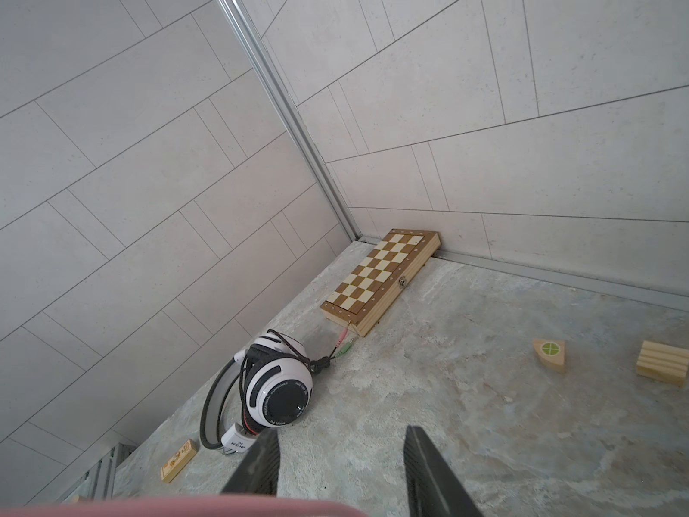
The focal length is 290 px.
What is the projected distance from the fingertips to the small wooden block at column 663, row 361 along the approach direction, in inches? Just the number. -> 5.4
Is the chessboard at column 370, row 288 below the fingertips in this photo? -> no
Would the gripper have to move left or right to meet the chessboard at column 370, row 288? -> right
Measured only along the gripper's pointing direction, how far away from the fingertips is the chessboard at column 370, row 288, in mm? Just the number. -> 410
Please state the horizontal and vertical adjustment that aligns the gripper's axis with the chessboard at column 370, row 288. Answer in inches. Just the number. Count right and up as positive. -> 2.4, -6.7
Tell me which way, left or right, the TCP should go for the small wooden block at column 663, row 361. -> right
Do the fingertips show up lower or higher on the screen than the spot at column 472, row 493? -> higher
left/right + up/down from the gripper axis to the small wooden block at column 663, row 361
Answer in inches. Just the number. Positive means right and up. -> 11.6, -3.6
